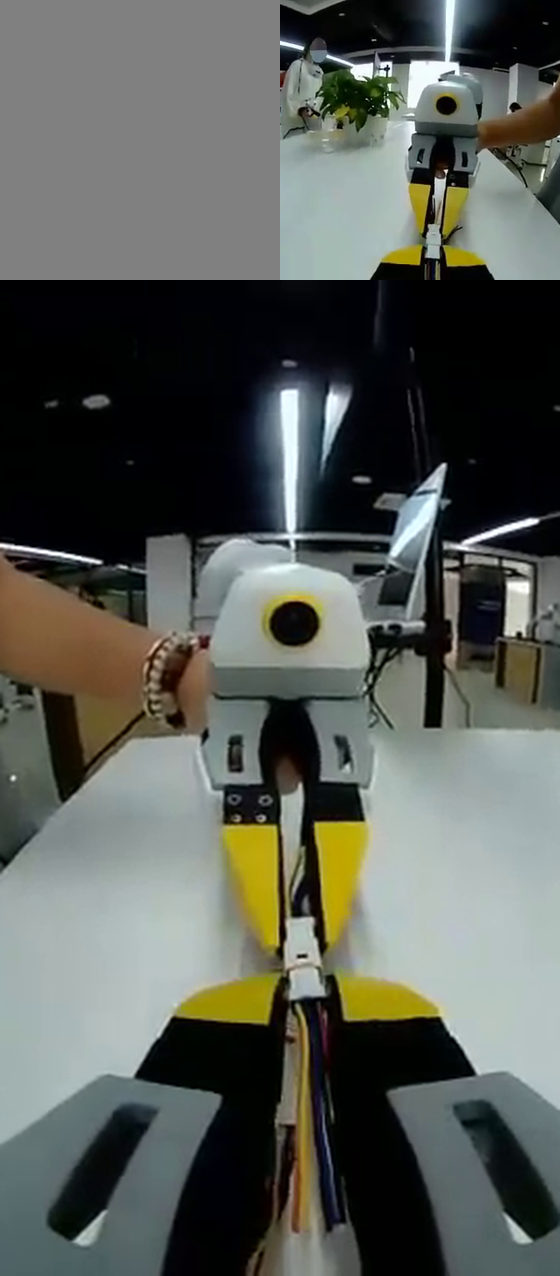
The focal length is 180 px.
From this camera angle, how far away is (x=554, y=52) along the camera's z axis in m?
3.23

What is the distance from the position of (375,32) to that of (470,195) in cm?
491.8

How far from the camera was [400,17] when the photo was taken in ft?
10.91

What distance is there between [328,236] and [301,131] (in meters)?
1.33

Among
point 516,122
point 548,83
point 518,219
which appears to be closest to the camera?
point 518,219

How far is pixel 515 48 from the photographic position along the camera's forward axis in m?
3.90

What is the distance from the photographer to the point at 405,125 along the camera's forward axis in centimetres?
149.8

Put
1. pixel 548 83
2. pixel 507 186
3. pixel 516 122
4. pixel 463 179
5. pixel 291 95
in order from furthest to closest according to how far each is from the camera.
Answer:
pixel 548 83, pixel 291 95, pixel 507 186, pixel 516 122, pixel 463 179

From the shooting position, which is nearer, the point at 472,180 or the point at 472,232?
the point at 472,180

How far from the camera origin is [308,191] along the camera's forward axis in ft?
0.99

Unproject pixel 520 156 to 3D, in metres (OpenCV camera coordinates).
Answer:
(2.424, 0.352, 3.752)

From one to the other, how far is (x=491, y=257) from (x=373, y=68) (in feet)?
7.24

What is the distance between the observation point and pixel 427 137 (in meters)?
0.22

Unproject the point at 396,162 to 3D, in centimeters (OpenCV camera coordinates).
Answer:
(-7.0, 6.4, 50.9)

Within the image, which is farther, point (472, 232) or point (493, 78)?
point (493, 78)

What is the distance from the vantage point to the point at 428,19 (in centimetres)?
336.5

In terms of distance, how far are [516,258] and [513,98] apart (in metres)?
5.70

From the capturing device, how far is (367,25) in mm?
3527

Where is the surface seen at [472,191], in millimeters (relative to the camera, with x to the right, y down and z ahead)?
(108, 104, 337)

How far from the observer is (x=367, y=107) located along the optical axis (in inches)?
26.19

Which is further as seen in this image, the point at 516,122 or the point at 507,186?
the point at 507,186

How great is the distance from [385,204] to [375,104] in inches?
19.08

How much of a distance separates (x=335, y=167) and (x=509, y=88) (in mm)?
5923
